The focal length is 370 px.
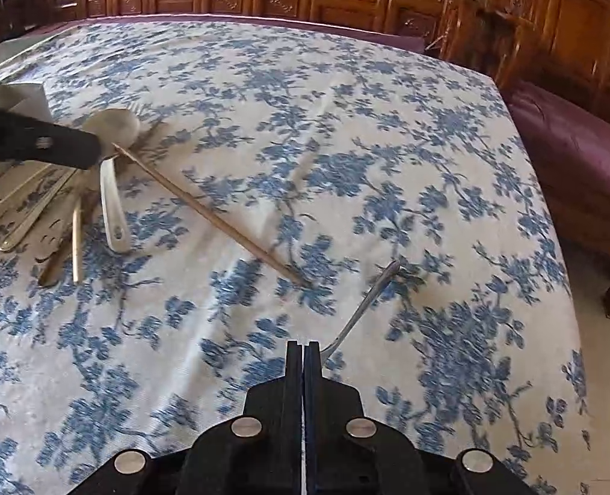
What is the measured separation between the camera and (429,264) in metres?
0.239

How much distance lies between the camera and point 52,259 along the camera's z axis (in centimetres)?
21.0

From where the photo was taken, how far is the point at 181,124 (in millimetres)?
337

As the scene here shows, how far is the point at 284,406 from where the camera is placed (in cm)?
9.0

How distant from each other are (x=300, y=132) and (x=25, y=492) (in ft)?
1.138

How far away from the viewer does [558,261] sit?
10.07 inches

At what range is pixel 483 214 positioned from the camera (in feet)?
0.932

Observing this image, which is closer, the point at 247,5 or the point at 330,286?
the point at 330,286

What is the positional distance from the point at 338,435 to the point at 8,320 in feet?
0.707

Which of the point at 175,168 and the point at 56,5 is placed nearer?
the point at 175,168

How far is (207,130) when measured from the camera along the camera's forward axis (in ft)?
1.085

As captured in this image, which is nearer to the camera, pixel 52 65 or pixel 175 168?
pixel 175 168

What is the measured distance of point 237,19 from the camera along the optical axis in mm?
1097

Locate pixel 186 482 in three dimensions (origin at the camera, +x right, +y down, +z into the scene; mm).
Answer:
(-24, 46, 60)

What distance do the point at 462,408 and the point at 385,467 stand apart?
130mm

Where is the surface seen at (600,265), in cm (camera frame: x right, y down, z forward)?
(105.3, 4.9, 101.0)

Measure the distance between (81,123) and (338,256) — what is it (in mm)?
319

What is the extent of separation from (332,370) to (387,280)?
71 millimetres

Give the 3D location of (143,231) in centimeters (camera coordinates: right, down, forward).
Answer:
(-10.9, -1.2, 23.5)

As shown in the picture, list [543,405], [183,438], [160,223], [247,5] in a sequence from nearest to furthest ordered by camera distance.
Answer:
1. [183,438]
2. [543,405]
3. [160,223]
4. [247,5]

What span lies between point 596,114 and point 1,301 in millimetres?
1582

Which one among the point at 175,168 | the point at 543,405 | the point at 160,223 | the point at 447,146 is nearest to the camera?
the point at 543,405

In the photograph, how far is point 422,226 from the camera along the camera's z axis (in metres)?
0.264
